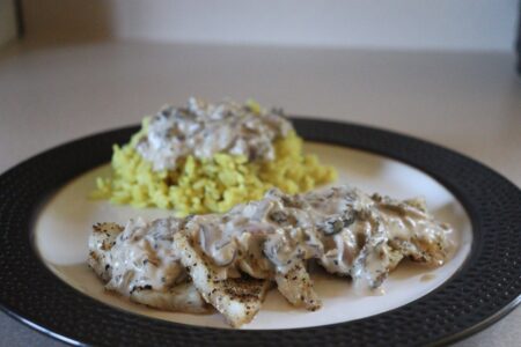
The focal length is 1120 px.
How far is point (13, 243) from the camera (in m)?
0.526
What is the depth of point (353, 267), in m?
0.513
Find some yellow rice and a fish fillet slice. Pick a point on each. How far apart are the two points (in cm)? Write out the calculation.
Yellow rice: at (207, 177), depth ~ 60.8 cm
Fish fillet slice: at (222, 290), depth ~ 48.7 cm
Difference in the image plane ~ 5.0 cm
Depth difference = 60.8 - 48.7 = 12.1 cm
Straight-line distance = sqrt(difference in the image plane**2 + depth difference**2) = sqrt(5.0**2 + 12.1**2) = 13.1 cm
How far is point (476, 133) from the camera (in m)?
0.735
